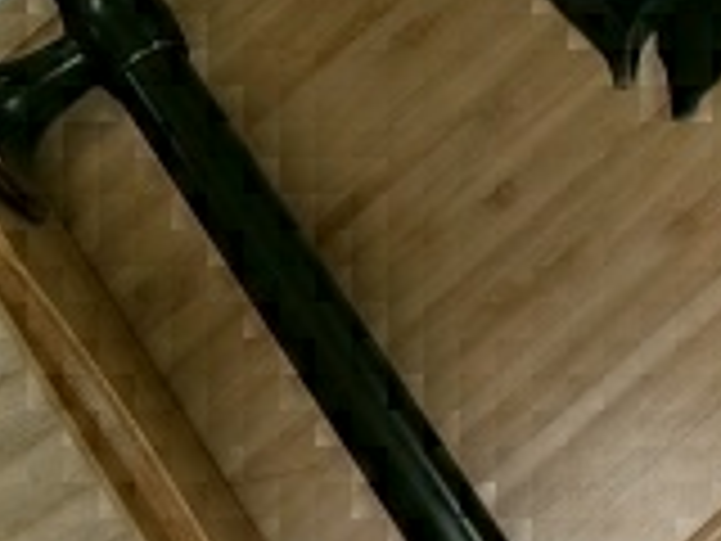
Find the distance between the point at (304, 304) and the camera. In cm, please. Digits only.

35.6

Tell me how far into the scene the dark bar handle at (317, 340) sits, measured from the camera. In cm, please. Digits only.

35.5

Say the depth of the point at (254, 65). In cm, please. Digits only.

44.2

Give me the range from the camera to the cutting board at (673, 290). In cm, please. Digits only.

42.2

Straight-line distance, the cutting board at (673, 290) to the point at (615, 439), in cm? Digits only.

4.9

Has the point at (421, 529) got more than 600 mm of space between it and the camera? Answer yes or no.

no

